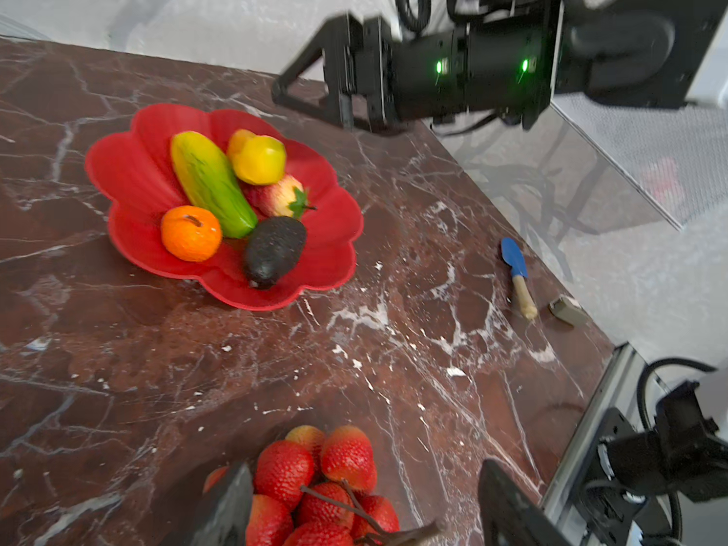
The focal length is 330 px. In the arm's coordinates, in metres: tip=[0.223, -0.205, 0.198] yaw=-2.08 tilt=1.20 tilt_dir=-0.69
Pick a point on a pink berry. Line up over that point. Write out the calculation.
Pink berry: at (277, 195)
Going straight down, the gripper lands at: (264, 531)
Error right in the image ≈ -0.036 m, after correcting for the viewing angle (in raw pixels, the point is right of the landing spot)
Error up in the image ≈ 0.288 m
Image right, in the arm's axes = (cos(yaw), sin(yaw)) = (cos(-2.08), sin(-2.08)) = (-0.487, -0.873)
Image up, in the arm's axes = (-sin(yaw), cos(yaw)) = (0.873, -0.487)
Move = error right × image right + error up × image up = -0.036 × (-0.487, -0.873) + 0.288 × (0.873, -0.487) = (0.269, -0.109) m
New position = tip + move = (0.223, -0.205) + (0.269, -0.109) = (0.492, -0.314) m
Length of the move = √(0.269² + (-0.109)²) = 0.290 m
Lined up before the move (within 0.02 m)? 0.290 ≥ 0.02, so no
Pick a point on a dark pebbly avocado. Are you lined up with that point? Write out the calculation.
Dark pebbly avocado: at (275, 248)
Going straight down, the gripper lands at: (264, 531)
Error right in the image ≈ -0.025 m, after correcting for the viewing angle (in raw pixels, the point is right of the landing spot)
Error up in the image ≈ 0.207 m
Image right, in the arm's axes = (cos(yaw), sin(yaw)) = (cos(-2.08), sin(-2.08)) = (-0.487, -0.873)
Image up, in the arm's axes = (-sin(yaw), cos(yaw)) = (0.873, -0.487)
Move = error right × image right + error up × image up = -0.025 × (-0.487, -0.873) + 0.207 × (0.873, -0.487) = (0.193, -0.079) m
New position = tip + move = (0.223, -0.205) + (0.193, -0.079) = (0.416, -0.284) m
Length of the move = √(0.193² + (-0.079)²) = 0.209 m
Lined up (within 0.02 m)? 0.209 ≥ 0.02, so no
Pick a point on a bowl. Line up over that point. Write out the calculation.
Bowl: at (135, 168)
Going straight down, the gripper lands at: (264, 531)
Error right in the image ≈ -0.160 m
Error up in the image ≈ 0.253 m
Image right, in the arm's axes = (cos(yaw), sin(yaw)) = (cos(-2.08), sin(-2.08)) = (-0.487, -0.873)
Image up, in the arm's axes = (-sin(yaw), cos(yaw)) = (0.873, -0.487)
Move = error right × image right + error up × image up = -0.160 × (-0.487, -0.873) + 0.253 × (0.873, -0.487) = (0.299, 0.016) m
New position = tip + move = (0.223, -0.205) + (0.299, 0.016) = (0.522, -0.189) m
Length of the move = √(0.299² + 0.016²) = 0.299 m
Lined up before the move (within 0.02 m)? 0.299 ≥ 0.02, so no
